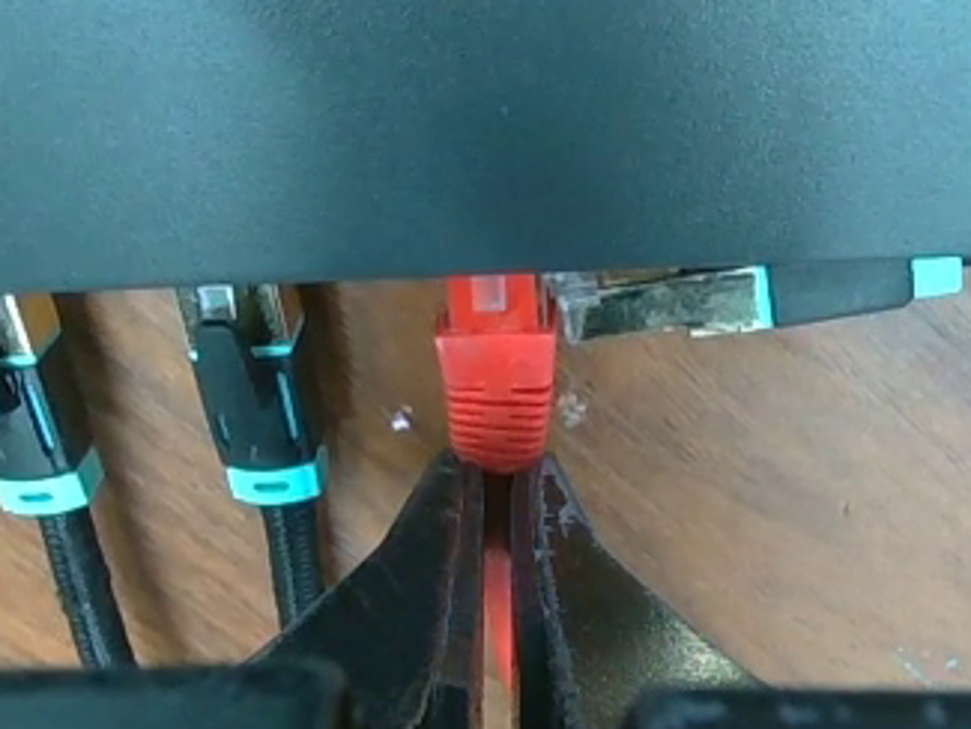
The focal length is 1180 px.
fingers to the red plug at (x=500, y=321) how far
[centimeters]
3.3
